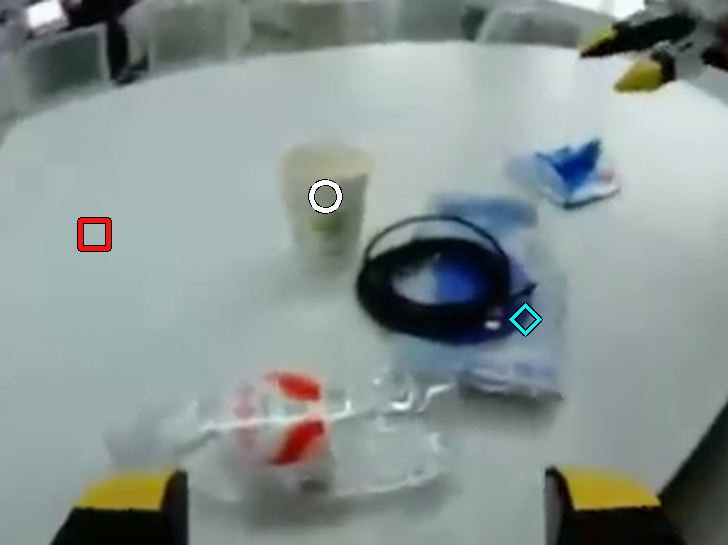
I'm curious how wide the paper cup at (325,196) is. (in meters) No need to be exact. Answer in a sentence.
I'd estimate 0.06 m.

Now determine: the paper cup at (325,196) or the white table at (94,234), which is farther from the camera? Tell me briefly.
The white table.

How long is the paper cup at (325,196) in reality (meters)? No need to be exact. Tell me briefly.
Somewhere around 0.10 m.

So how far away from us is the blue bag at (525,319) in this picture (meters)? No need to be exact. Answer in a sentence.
Its depth is about 0.29 m.

